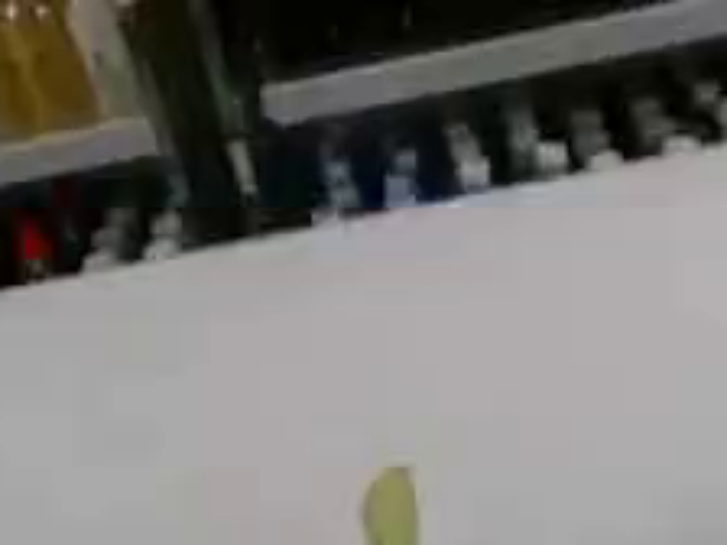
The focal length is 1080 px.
Under 60 cm from the camera, the spot at [361, 144]?
Answer:
no
What's the range from the camera to the spot at [624, 121]? Answer in cm.
Answer:
~123.9 cm
What's farther from the viewpoint: the spot at [504, 293] or the spot at [251, 189]?
Answer:
the spot at [251, 189]
For the spot at [417, 108] and the spot at [725, 400], whose distance to the camera is larger?
Answer:
the spot at [417, 108]
